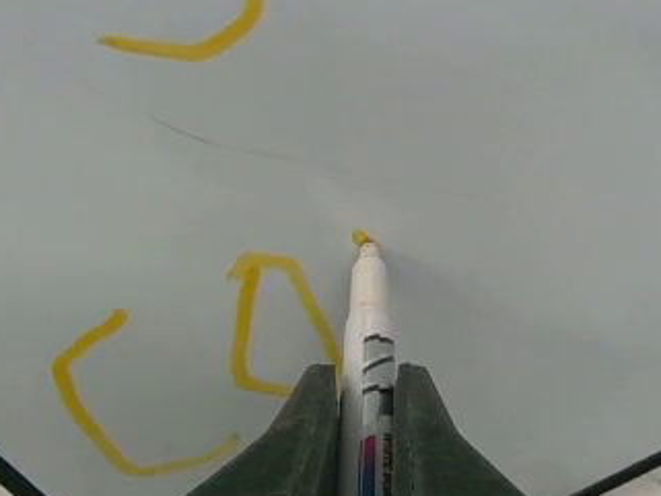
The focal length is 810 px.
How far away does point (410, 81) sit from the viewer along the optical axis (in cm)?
17.3

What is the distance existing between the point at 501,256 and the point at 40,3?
11.5cm

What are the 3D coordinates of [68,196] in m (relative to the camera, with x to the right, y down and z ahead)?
(-0.054, -0.011, 0.175)

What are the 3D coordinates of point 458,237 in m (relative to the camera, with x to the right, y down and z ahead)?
(0.031, -0.002, 0.194)

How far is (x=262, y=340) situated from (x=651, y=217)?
0.103m

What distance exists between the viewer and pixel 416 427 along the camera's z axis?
0.363 feet

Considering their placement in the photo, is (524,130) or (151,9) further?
(524,130)

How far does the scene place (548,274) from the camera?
0.203 metres

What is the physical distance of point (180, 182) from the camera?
0.177m

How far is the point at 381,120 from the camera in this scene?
0.176 m

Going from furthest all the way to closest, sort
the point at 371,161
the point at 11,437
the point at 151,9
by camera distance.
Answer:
the point at 11,437
the point at 371,161
the point at 151,9

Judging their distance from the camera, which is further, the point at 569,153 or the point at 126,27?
the point at 569,153

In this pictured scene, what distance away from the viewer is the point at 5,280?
0.601 ft

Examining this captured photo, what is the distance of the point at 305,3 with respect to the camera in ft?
0.531

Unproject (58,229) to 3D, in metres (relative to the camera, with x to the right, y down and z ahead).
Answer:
(-0.058, -0.004, 0.179)

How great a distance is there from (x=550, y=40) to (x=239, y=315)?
0.313ft

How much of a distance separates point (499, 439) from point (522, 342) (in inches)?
1.41

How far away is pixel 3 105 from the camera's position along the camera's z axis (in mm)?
164

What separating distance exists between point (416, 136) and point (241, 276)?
0.170 ft

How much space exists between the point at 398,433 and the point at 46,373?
0.376 ft

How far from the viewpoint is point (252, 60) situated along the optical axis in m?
0.166

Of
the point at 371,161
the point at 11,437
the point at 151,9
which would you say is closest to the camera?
the point at 151,9

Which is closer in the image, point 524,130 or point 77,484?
point 524,130
